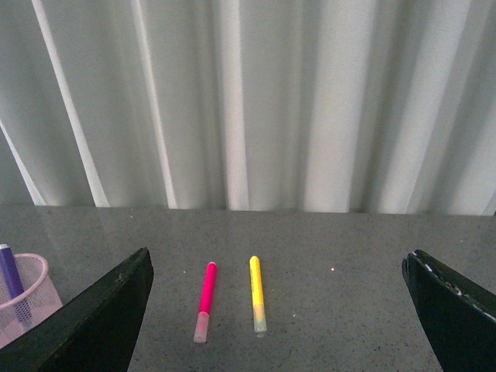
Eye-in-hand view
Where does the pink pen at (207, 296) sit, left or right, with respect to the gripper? left
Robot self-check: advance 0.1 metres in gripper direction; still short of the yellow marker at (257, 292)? yes
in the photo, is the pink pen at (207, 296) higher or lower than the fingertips lower
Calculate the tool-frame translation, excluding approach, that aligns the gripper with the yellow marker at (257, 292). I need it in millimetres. right by 5 millimetres, then down by 281 millimetres
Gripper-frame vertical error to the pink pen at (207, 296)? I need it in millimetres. down by 281 millimetres
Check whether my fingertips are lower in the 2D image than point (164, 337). no
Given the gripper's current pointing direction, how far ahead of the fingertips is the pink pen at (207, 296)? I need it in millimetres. 227 millimetres
